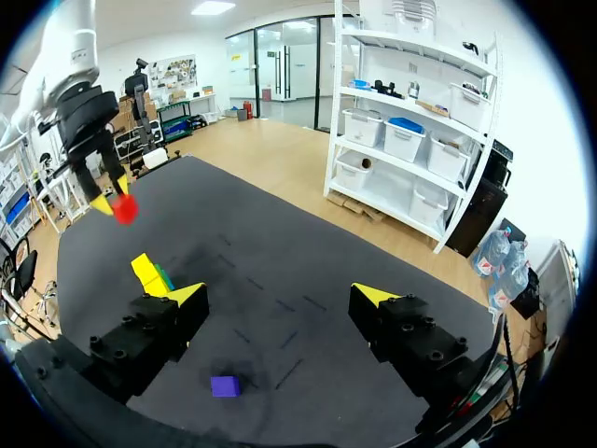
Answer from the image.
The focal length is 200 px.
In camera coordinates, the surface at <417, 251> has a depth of 122.2 centimetres.
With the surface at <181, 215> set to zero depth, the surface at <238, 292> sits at -14.9 centimetres.
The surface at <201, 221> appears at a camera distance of 44.0 centimetres.
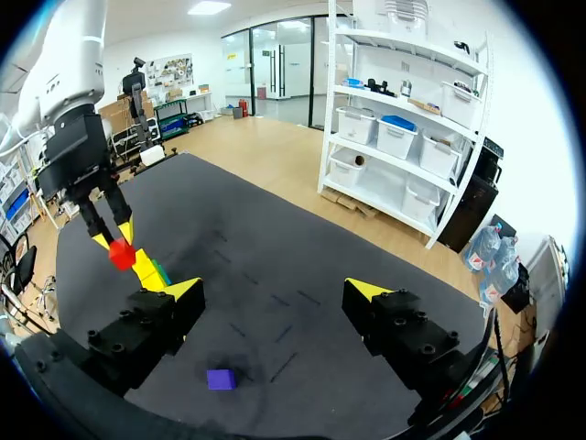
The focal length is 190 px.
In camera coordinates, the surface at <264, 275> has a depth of 32.9 centimetres.
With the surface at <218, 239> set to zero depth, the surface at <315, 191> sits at 136.2 centimetres.
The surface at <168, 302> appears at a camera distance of 6.5 centimetres.
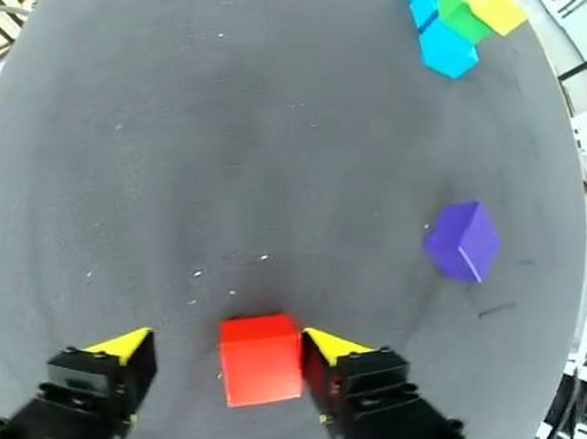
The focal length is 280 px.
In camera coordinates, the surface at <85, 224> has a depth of 10.8 centimetres.
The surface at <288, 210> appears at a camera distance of 12.8 centimetres.
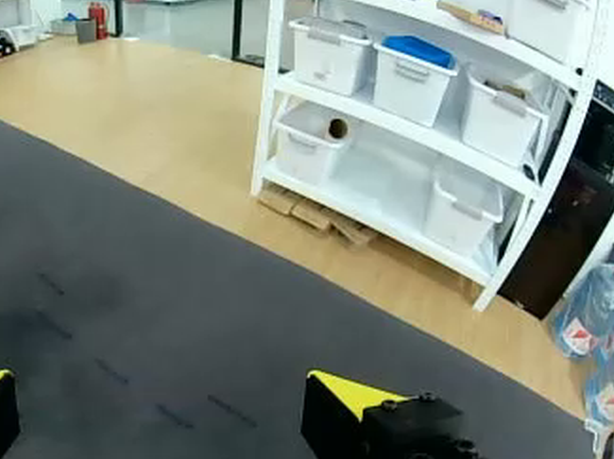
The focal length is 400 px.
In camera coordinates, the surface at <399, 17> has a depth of 149.4 centimetres.
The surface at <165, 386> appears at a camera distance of 29.1 centimetres.
